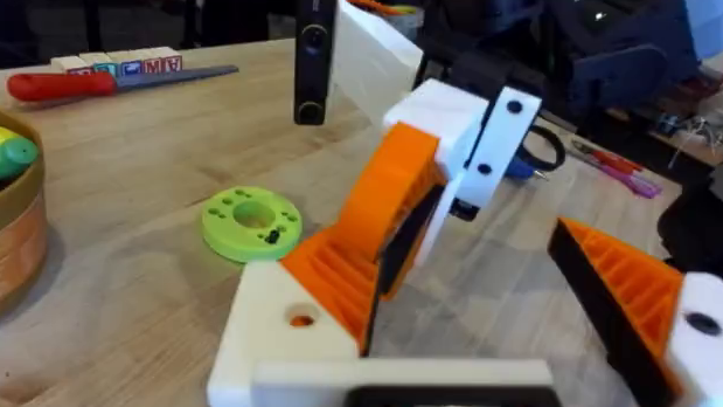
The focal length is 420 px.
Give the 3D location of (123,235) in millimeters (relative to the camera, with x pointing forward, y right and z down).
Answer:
(349, -197, 27)

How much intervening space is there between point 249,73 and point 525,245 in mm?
485

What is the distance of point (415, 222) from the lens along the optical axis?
20.2cm

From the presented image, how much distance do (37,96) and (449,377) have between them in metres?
0.53

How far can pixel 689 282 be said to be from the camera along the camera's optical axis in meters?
0.12

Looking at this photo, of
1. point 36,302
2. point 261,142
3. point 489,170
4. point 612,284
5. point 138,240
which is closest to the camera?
point 612,284

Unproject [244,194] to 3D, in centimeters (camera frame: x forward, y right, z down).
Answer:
(40.3, -11.1, -0.8)

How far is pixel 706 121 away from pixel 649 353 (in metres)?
2.48

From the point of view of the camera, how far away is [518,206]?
576 millimetres

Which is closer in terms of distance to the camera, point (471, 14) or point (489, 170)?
point (489, 170)

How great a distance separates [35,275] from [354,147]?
15.05 inches

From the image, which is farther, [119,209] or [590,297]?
[119,209]

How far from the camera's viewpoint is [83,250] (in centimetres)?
32.7

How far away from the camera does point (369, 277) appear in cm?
12.8

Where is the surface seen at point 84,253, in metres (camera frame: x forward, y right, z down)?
(0.325, -0.214, 0.038)

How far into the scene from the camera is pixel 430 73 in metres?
0.22

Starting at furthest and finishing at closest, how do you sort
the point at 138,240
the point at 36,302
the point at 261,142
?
1. the point at 261,142
2. the point at 138,240
3. the point at 36,302

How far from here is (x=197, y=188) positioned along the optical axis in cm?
42.2

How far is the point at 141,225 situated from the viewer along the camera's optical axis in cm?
36.4

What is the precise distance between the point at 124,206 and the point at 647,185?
31.10 inches

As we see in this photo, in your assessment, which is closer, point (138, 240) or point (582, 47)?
point (582, 47)

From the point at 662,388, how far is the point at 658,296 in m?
0.03

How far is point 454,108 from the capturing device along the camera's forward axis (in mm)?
192
